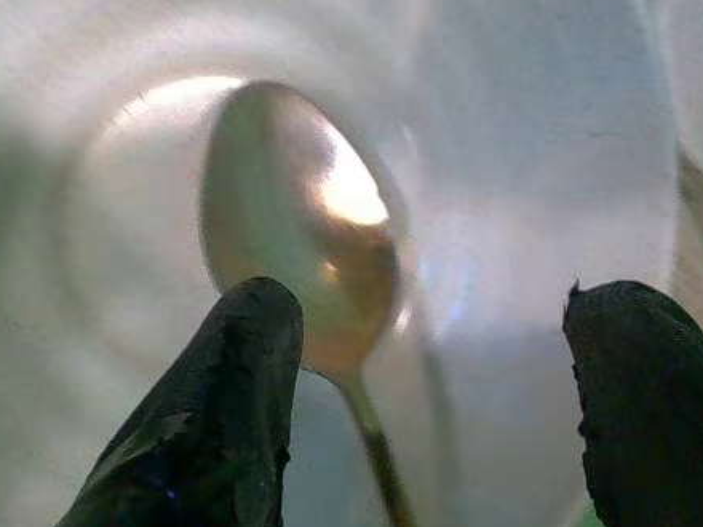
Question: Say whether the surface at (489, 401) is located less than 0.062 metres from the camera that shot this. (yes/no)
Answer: no

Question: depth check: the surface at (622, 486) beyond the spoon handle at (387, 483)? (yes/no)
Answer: no

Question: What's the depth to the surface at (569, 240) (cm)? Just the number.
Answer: 13.6

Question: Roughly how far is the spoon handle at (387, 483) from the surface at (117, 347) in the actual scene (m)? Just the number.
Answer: 0.060

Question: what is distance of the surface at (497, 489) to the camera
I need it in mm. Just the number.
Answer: 128

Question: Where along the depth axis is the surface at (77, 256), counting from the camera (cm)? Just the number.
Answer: 12.0

